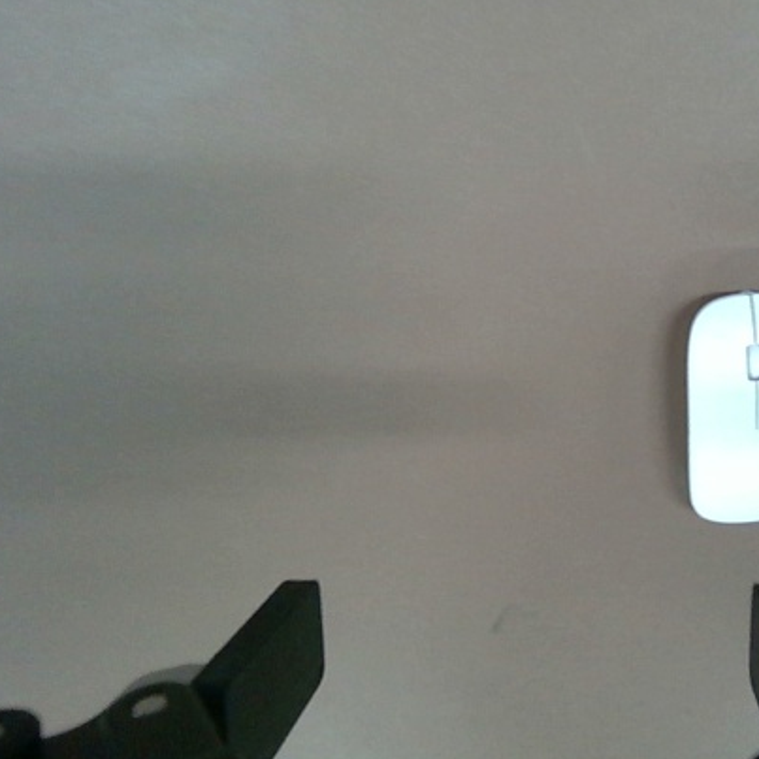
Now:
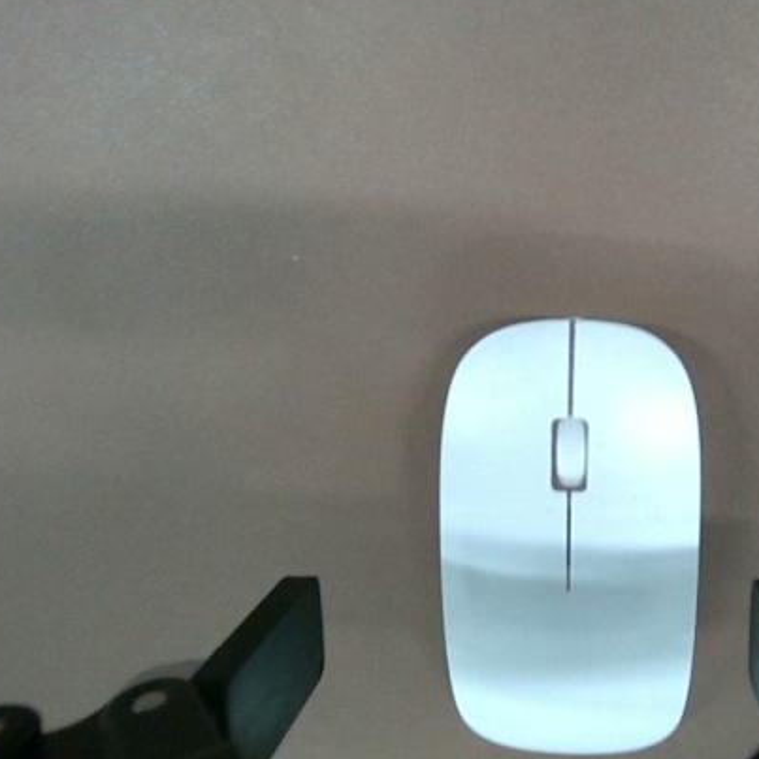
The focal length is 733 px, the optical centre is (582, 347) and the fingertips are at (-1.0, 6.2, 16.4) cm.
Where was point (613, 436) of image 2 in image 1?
out of view
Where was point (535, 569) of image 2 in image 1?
[740, 419]
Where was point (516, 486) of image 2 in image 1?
[729, 380]
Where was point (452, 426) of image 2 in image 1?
[694, 352]
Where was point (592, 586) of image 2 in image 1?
out of view
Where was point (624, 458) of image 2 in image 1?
out of view
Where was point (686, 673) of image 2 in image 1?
out of view
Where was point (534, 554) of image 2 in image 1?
[739, 412]
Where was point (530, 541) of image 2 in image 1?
[737, 407]
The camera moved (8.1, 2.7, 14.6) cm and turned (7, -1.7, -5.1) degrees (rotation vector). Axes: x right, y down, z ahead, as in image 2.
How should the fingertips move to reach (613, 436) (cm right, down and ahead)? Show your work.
Match in image 1: out of view, so can't triangulate
Estimated depth ≈ 15.1 cm
Right of the camera = (x − centre x) × depth / focal length = (613 − 582) × 15.1 / 733 = 0.6 cm
Down from the camera = (y − centre y) × depth / focal length = (436 − 347) × 15.1 / 733 = 1.8 cm
From the fingertips = (right, down, depth) − fingertips = (0.6, 1.8, 15.1) − (-1.0, 6.2, 16.4) = (1.6, -4.4, -1.3) cm
Would the fingertips close on that exact spot? no
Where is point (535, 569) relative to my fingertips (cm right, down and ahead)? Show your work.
Match in image 1: (740, 419)
Lens distortion: small
Without the rotation = (740, 419) rotated by (-7, 1.7, 5.1) degrees = (755, 527)
Parallax in x = 755 − 535 = 220 px
Pixels from centre = 755 − 582 = 173 px
Depth = (focal length × move right − pixels from centre × move ahead) / parallax = (733 × 8.1 − 173 × 14.6) / 220 = (5937.3 − 2525.8) / 220 = 3411.5 / 220 = 15.5 cm
Right of the camera = (x − centre x) × depth / focal length = (535 − 582) × 15.5 / 733 = -1.0 cm
Down from the camera = (y − centre y) × depth / focal length = (569 − 347) × 15.5 / 733 = 4.7 cm
From the fingertips = (right, down, depth) − fingertips = (-1.0, 4.7, 15.5) − (-1.0, 6.2, 16.4) = (0.0, -1.5, -0.9) cm
Would the fingertips close on that exact spot? maybe
